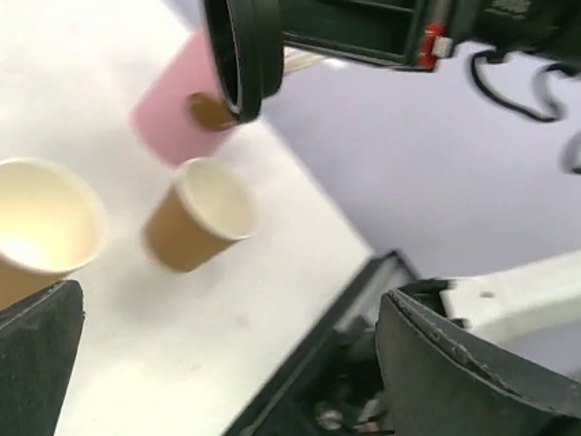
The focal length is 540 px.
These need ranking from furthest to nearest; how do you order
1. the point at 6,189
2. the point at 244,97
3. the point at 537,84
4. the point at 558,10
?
the point at 537,84 → the point at 6,189 → the point at 558,10 → the point at 244,97

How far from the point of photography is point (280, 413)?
514 mm

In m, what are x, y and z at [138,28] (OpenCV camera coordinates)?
(-0.208, -0.260, 0.734)

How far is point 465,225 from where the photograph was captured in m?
0.826

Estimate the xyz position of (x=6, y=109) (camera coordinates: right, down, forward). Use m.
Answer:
(-0.264, -0.101, 0.485)

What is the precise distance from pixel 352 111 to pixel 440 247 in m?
0.249

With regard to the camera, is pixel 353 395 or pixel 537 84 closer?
pixel 353 395

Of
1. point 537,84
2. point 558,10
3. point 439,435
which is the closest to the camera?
point 439,435

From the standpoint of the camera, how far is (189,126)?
0.574m

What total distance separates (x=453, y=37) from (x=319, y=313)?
43.5 cm

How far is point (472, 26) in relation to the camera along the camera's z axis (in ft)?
0.906

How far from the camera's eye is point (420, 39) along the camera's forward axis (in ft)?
0.852

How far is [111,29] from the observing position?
683 millimetres

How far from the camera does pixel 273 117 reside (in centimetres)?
90.1

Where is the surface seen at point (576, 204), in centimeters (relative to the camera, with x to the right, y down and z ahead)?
(38.2, -1.7, 75.8)

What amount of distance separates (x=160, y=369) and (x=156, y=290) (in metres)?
0.077

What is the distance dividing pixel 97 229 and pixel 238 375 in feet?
0.692

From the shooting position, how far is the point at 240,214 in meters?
0.510

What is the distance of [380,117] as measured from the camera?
829 millimetres

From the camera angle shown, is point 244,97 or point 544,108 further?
point 544,108

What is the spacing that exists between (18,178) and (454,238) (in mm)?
649

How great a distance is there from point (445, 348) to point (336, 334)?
55.3 centimetres

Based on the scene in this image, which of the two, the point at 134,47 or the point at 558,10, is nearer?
the point at 558,10
